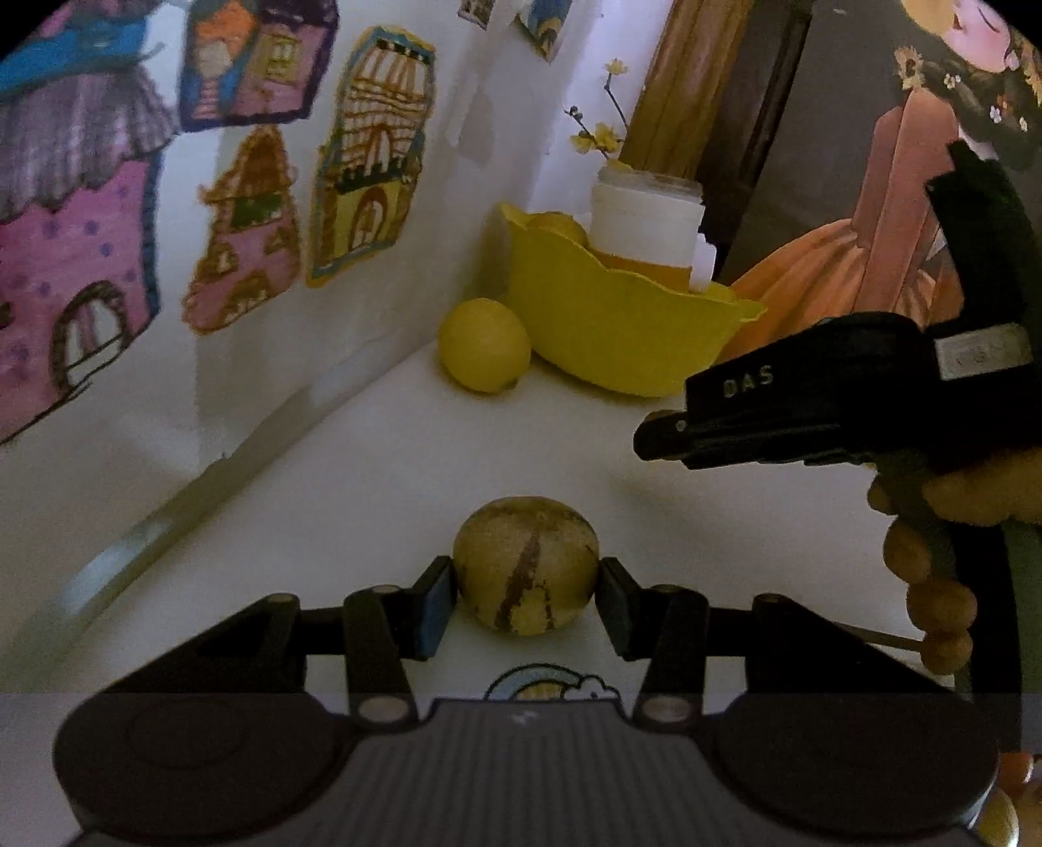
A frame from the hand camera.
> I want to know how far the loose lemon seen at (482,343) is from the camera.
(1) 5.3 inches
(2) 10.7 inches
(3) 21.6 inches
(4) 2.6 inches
(2) 10.7 inches
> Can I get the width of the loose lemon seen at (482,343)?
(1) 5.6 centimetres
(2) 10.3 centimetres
(1) 5.6 centimetres
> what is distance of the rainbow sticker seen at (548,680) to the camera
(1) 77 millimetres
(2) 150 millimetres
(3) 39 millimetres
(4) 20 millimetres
(2) 150 millimetres
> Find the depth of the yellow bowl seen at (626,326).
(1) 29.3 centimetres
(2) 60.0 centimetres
(1) 29.3 centimetres
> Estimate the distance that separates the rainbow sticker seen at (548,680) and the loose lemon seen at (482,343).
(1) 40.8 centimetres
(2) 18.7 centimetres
(2) 18.7 centimetres
